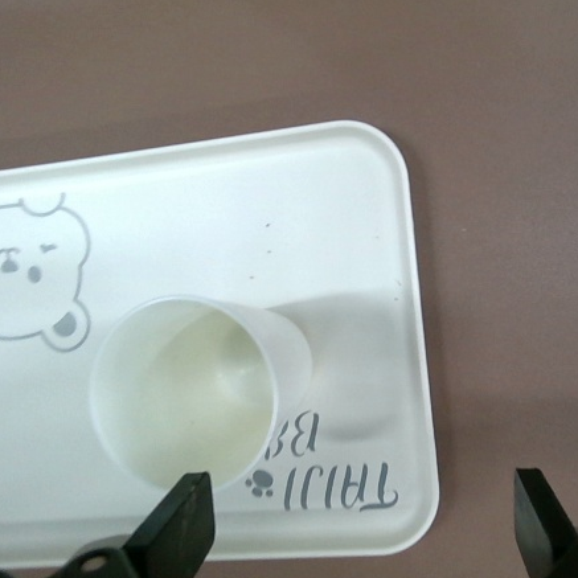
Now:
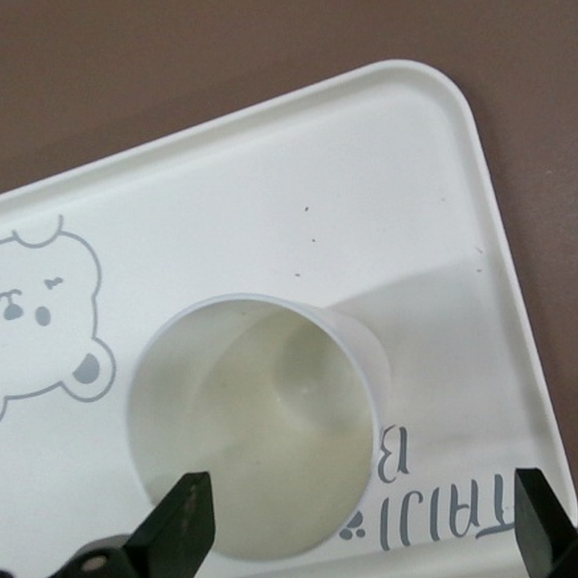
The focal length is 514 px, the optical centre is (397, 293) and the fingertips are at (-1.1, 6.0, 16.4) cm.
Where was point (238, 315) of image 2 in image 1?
[194, 306]
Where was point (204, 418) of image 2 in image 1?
[155, 382]
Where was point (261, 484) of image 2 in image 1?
[190, 439]
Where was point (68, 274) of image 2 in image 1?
[61, 243]
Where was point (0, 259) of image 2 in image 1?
[5, 221]
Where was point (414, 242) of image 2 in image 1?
[348, 267]
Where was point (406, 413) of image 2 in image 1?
[320, 403]
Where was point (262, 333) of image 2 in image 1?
[214, 321]
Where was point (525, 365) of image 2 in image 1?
[417, 382]
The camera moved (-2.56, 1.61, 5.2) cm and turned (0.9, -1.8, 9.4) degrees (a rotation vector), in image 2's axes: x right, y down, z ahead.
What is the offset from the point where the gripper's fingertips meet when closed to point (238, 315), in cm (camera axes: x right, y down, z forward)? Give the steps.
In image 1: (194, 306)
Lens distortion: small
Corrected for the turn = (194, 306) rotated by (-0.9, 1.8, -9.4) degrees = (218, 345)
Shift in y = 345 - 315 = 30 px
Pixels from centre = 345 - 293 = 52 px
Depth = (focal length * move down - pixels from centre * move ahead) / shift = (514 * 1.61 - 52 * 5.2) / 30 = (827.54 - 270.4) / 30 = 557.14 / 30 = 18.6 cm
Right of the camera = (x - centre x) * depth / focal length = (238 - 397) * 18.6 / 514 = -5.8 cm
Down from the camera = (y - centre y) * depth / focal length = (315 - 293) * 18.6 / 514 = 0.8 cm
From the fingertips = (right, down, depth) - fingertips = (-5.8, 0.8, 18.6) - (-1.1, 6.0, 16.4) = (-4.7, -5.2, 2.2) cm
Is that point where the fingertips would close? no
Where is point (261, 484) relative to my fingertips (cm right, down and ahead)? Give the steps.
In image 1: (190, 439)
Lens distortion: small
Corrected for the turn = (190, 439) rotated by (-0.9, 1.8, -9.4) degrees = (234, 476)
Shift in x = 234 - 261 = -27 px
Pixels from centre = 234 - 397 = -163 px
Depth = (focal length * move right - pixels from centre * move ahead) / shift = (514 * (-2.56) - (-163) * 5.2) / (-27) = (-1315.84 - (-847.6)) / (-27) = -468.24 / (-27) = 17.3 cm
Right of the camera = (x - centre x) * depth / focal length = (261 - 397) * 17.3 / 514 = -4.6 cm
Down from the camera = (y - centre y) * depth / focal length = (484 - 293) * 17.3 / 514 = 6.4 cm
From the fingertips = (right, down, depth) - fingertips = (-4.6, 6.4, 17.3) - (-1.1, 6.0, 16.4) = (-3.5, 0.4, 0.9) cm
Is that point where the fingertips would close? maybe
